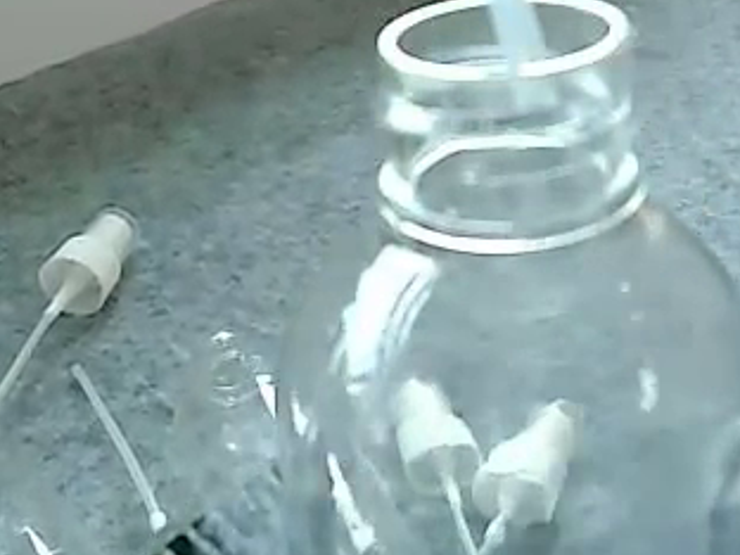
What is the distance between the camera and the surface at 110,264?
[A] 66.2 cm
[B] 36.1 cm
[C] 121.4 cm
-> [B]
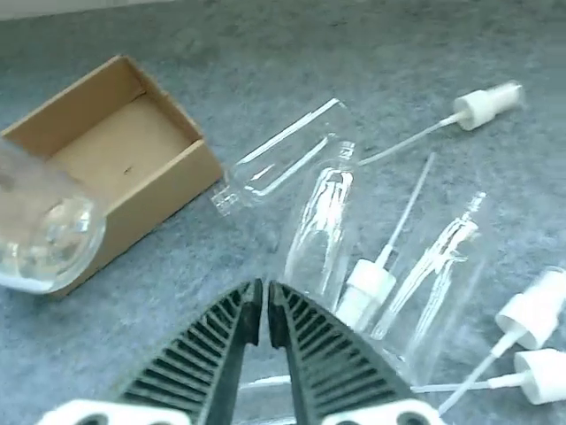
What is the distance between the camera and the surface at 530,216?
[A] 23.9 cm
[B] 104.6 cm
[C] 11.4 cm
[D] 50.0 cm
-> [A]
